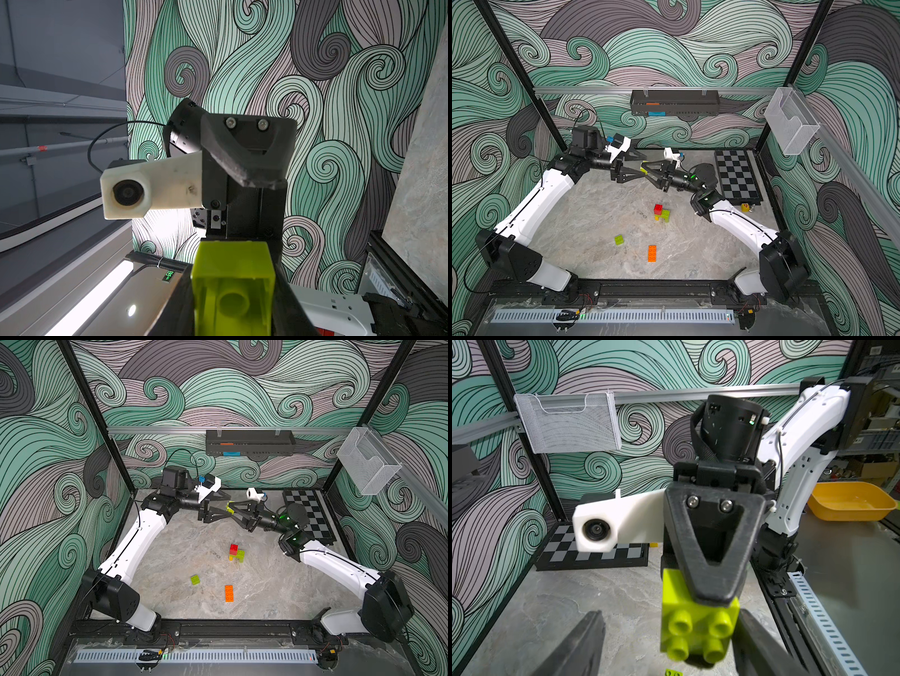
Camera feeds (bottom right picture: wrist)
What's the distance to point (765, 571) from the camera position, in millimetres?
562 millimetres

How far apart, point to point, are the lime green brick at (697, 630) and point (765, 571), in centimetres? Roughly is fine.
55 centimetres

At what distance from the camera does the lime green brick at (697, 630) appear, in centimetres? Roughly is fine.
8 centimetres

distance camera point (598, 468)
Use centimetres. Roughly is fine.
71 centimetres

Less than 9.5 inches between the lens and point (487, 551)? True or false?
False

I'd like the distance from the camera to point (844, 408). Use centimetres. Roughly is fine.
33 centimetres

